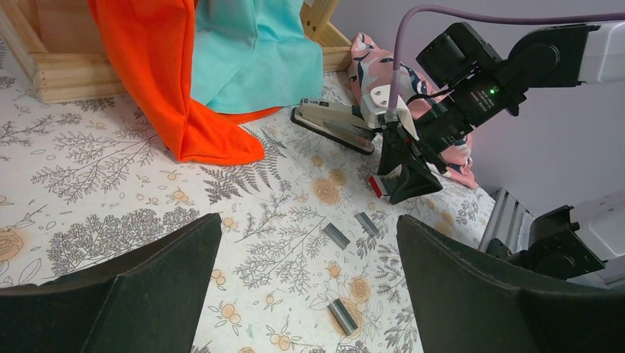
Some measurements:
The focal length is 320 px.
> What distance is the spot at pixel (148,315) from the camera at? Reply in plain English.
Along the camera's viewing axis, the spot at pixel (148,315) is 85 millimeters out.
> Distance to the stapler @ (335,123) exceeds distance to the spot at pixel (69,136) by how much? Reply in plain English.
The depth gap between the spot at pixel (69,136) and the farther stapler @ (335,123) is 198 millimeters.
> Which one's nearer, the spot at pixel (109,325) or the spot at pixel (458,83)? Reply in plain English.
Comparing the spot at pixel (109,325) with the spot at pixel (458,83), the nearer to the camera is the spot at pixel (109,325).
